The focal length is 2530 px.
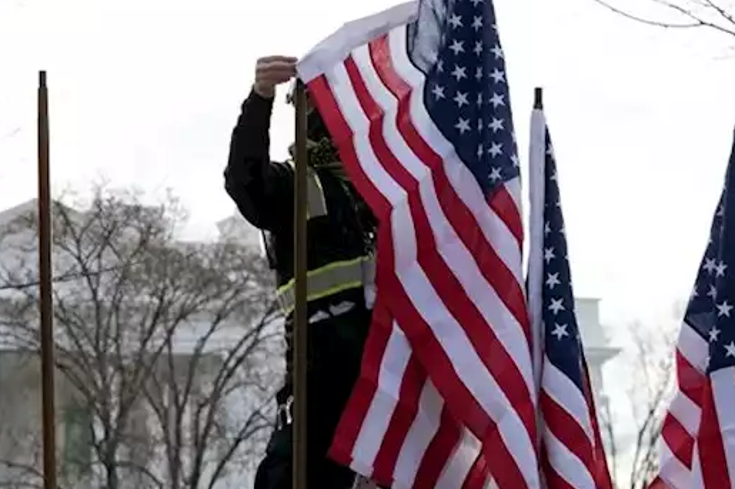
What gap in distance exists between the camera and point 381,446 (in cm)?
649

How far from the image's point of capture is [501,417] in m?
6.60

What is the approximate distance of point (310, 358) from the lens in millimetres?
7087

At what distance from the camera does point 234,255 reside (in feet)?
107

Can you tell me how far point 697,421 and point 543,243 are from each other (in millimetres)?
847

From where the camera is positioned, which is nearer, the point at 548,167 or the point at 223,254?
the point at 548,167

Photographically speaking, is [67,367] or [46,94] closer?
[46,94]

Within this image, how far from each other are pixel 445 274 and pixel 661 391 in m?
38.3

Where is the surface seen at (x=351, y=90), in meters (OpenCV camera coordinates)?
(-0.04, -0.41, 6.82)

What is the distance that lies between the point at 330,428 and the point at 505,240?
29.9 inches

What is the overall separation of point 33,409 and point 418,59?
47.4 metres

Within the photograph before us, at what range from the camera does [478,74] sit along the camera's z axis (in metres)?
6.87

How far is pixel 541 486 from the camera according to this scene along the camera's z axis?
6821 millimetres

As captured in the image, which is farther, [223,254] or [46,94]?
[223,254]

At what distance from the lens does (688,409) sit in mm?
7493

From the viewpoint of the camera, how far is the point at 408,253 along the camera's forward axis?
22.0ft

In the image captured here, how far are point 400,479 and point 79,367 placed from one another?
26240 mm

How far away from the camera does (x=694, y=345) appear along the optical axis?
751 cm

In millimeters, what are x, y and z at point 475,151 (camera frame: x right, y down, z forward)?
(292, -250, 6840)

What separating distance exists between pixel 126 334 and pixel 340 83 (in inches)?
1052

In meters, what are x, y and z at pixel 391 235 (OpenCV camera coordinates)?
(0.06, -0.02, 6.73)
